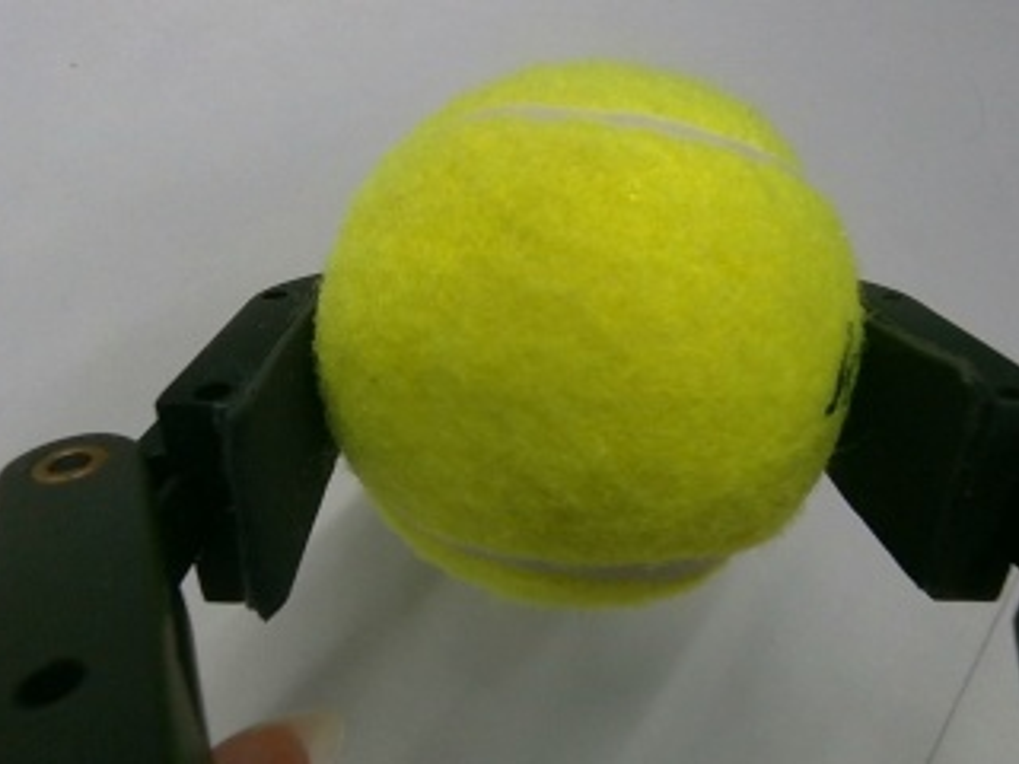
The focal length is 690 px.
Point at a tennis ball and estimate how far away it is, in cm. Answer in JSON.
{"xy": [590, 307], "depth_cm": 7.2}
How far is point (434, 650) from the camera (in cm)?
12.8
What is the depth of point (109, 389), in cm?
14.1
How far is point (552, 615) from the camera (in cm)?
13.4
